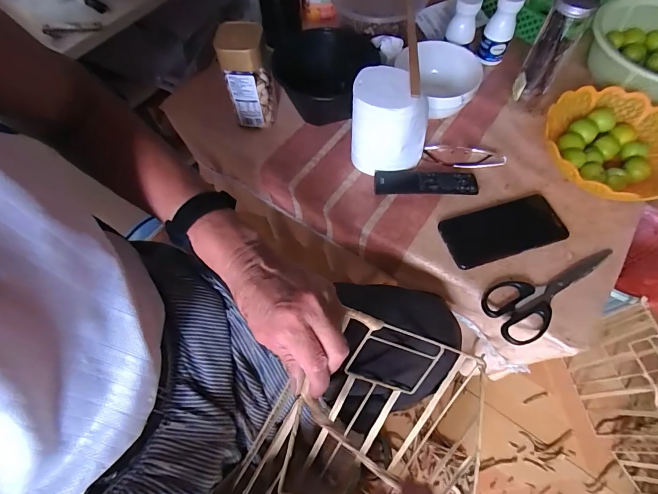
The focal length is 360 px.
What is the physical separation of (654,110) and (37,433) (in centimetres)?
80.6

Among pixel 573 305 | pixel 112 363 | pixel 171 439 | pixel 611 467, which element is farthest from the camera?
pixel 611 467

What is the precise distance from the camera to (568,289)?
1.520 feet

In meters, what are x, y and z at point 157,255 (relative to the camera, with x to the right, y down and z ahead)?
(-0.202, 0.010, 0.427)

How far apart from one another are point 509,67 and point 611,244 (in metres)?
0.385

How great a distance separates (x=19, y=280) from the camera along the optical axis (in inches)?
9.14

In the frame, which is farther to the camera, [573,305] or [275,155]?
[275,155]

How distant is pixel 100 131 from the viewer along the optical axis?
13.26 inches

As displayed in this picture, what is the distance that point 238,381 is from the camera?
0.401 meters

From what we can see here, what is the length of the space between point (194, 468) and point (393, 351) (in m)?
0.230

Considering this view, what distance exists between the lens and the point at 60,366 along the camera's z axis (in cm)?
25.9

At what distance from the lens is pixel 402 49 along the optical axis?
58.2 centimetres

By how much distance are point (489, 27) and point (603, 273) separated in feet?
1.436

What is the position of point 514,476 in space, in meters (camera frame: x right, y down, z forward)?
(0.378, 0.466, 0.738)

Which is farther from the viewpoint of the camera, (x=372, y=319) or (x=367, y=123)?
(x=367, y=123)

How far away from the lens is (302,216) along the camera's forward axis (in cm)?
61.4

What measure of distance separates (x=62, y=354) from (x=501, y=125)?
0.639 m

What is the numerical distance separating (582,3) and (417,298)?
43.5 cm

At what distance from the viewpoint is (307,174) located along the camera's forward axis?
1.808 ft

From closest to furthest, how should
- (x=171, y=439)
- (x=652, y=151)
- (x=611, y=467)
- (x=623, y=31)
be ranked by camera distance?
1. (x=171, y=439)
2. (x=652, y=151)
3. (x=623, y=31)
4. (x=611, y=467)

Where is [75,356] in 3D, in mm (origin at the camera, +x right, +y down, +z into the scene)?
(-187, 81, 268)

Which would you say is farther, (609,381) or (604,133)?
(609,381)

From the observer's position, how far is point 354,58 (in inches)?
23.48
